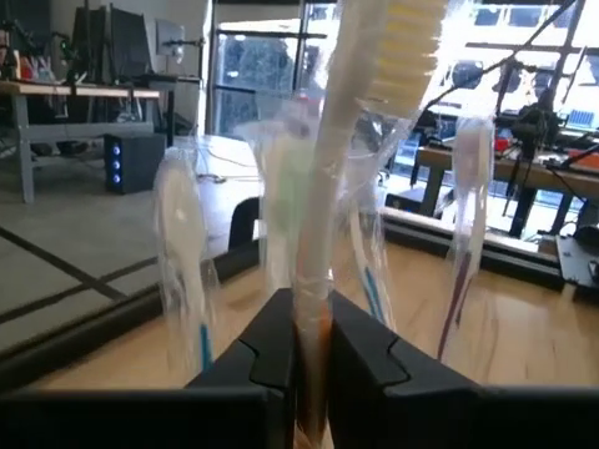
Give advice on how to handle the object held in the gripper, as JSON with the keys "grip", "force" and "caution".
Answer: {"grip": "hold it by the handle, away from the bristles", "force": "gentle but firm", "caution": "the loose plastic wrapper may slip or tear"}
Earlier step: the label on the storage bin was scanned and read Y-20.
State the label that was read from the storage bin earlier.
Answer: Y-20
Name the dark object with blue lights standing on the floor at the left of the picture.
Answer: A computer tower
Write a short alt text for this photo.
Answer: Gripper holding a wrapped toothbrush above a table
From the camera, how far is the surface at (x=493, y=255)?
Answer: about 0.5 m
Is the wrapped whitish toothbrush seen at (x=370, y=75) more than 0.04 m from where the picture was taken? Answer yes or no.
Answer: yes
